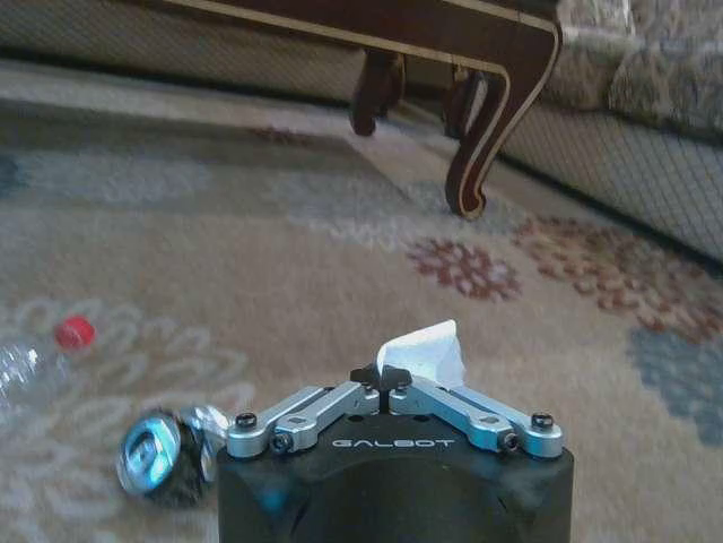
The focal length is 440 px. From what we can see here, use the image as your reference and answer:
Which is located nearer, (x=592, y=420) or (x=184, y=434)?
(x=184, y=434)

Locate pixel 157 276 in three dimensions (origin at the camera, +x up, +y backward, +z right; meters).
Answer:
(-0.003, -0.569, -0.255)

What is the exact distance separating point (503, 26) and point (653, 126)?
0.561m

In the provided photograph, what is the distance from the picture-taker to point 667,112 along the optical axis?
102.9 centimetres

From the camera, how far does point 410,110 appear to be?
2360 millimetres

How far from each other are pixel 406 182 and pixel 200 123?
0.625m

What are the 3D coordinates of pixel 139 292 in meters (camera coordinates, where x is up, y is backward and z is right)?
(-0.022, -0.533, -0.261)

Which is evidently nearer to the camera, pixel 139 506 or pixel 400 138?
pixel 139 506

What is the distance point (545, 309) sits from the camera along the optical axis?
701mm

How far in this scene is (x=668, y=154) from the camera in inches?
41.91

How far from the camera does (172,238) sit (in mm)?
664

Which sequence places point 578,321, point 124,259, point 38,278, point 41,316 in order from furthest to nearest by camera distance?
point 578,321, point 124,259, point 38,278, point 41,316

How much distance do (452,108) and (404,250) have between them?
1.260 meters

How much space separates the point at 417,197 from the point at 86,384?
83.5cm

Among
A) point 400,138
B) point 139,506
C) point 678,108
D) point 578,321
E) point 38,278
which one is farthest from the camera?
point 400,138

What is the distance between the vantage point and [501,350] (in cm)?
57.8

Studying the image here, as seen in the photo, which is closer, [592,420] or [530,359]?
[592,420]

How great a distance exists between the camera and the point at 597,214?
1267 millimetres

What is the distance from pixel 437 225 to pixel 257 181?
0.397 metres

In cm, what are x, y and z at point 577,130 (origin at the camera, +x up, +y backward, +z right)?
(42.4, -129.4, 65.5)

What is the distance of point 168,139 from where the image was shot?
1087mm

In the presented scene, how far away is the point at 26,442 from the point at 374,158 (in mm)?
1133

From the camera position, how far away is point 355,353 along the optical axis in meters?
0.514
